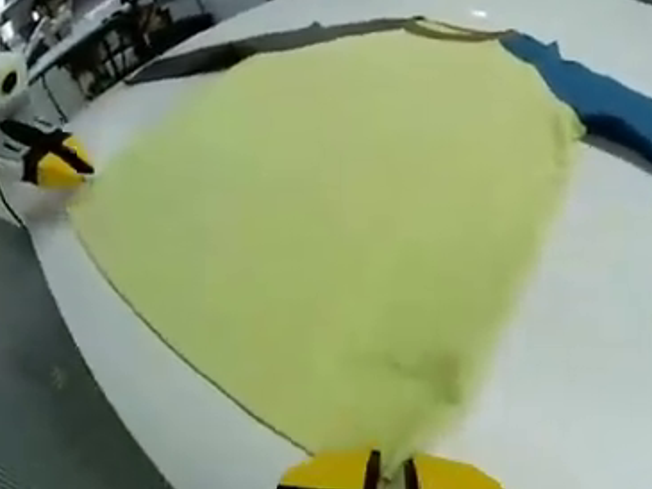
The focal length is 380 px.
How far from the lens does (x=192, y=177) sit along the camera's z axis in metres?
0.262

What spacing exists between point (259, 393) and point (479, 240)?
121mm

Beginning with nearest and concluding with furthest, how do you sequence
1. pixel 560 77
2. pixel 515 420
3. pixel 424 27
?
pixel 515 420 → pixel 560 77 → pixel 424 27

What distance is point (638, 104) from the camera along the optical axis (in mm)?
222

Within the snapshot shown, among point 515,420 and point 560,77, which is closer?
point 515,420

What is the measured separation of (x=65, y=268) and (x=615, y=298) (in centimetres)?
35.0

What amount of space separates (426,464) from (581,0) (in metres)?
0.827

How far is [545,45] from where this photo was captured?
0.309 meters

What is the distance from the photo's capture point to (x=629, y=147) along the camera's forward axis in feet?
0.640

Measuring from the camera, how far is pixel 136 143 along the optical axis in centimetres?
33.9

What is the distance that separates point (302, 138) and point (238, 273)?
0.117m

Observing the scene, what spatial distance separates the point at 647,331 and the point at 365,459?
13.4 cm

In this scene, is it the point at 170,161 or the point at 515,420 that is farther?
the point at 170,161

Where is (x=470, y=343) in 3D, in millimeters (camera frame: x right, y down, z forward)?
(56, 39, 137)

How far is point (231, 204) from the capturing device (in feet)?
0.749

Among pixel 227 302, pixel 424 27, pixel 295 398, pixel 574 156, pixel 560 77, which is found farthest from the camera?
pixel 424 27

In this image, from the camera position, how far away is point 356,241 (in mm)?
185

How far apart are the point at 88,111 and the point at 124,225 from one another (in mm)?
427

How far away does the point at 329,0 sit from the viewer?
1.975ft

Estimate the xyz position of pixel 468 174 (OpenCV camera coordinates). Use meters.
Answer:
(0.080, -0.042, 0.202)

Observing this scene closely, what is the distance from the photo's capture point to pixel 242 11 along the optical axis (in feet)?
6.626

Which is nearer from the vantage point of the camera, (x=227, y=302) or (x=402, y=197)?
(x=227, y=302)

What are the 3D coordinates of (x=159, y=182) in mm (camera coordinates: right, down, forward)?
(-130, -49, 272)
